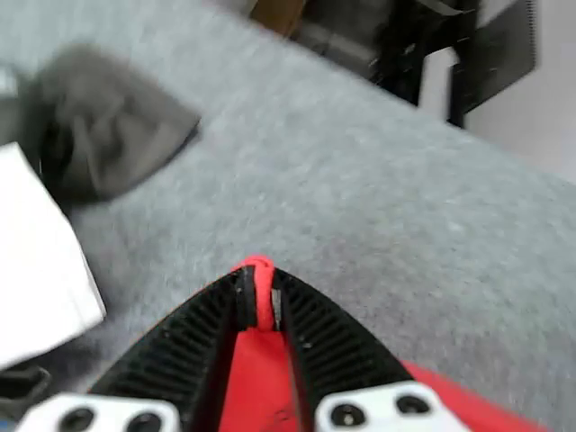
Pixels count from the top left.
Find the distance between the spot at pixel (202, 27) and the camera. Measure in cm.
41.9 cm
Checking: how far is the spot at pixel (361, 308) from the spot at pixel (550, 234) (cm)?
22.7 cm
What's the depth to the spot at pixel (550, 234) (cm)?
42.0 cm
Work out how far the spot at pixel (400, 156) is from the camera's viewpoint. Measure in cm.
41.1 cm
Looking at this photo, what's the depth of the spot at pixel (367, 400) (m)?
0.073 m
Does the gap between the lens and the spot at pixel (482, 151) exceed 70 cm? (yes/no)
no
